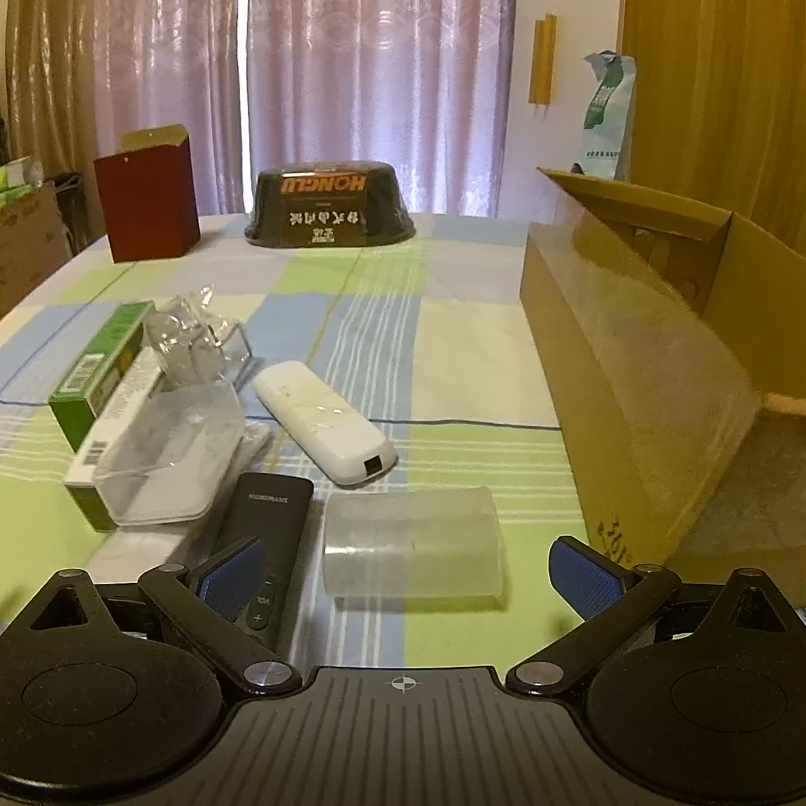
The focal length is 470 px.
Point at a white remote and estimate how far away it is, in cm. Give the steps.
Position in the image: (324, 428)
Opposite edges: (299, 446), (345, 400)
Size in pixels = sqrt((345 - 299)^2 + (446 - 400)^2) = 65 px
True size: about 3.8 cm
Depth = focal length * true size / size in pixels = 470 * 3.8 / 65 = 27.5 cm
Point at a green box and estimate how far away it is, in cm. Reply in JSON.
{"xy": [101, 372], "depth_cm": 22.7}
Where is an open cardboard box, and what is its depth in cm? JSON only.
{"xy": [653, 385], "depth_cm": 15.4}
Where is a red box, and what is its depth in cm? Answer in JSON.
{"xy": [147, 199], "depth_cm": 43.5}
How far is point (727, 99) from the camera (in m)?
0.442
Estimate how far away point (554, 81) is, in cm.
71.5
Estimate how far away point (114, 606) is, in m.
0.074
